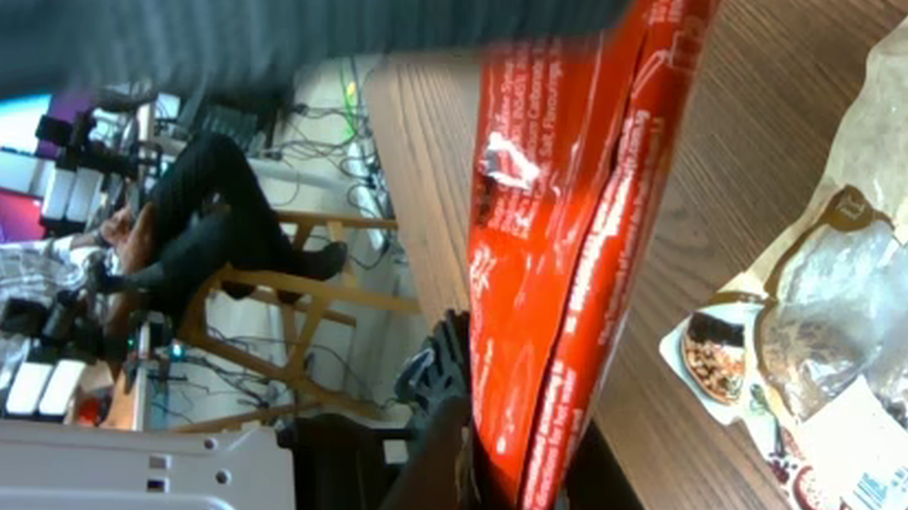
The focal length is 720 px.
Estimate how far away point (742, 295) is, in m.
0.34
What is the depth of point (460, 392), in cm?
50.1
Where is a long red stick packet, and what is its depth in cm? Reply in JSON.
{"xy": [583, 104], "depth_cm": 6.8}
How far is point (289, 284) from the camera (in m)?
2.17
